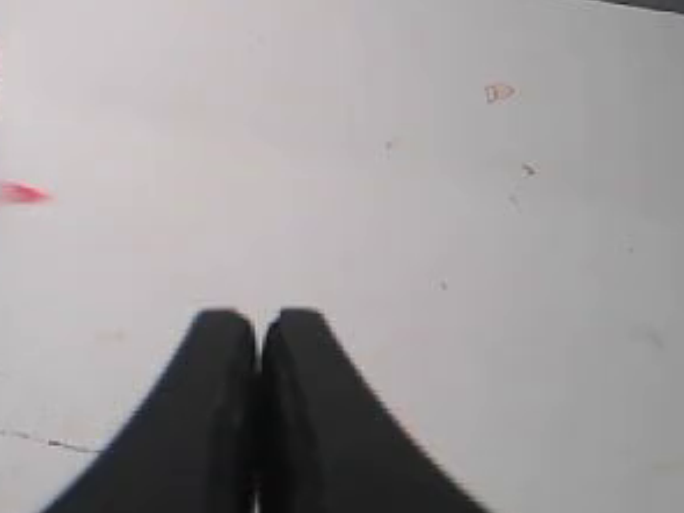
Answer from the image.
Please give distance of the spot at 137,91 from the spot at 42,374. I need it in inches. ~7.5 inches
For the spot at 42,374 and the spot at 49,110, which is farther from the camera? the spot at 49,110
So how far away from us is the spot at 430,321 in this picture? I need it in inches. ~17.2 inches
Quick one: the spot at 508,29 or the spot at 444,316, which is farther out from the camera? the spot at 508,29
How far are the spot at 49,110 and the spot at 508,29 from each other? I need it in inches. ~10.7 inches
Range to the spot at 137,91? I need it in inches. ~20.9 inches
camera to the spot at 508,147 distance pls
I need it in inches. ~21.5 inches
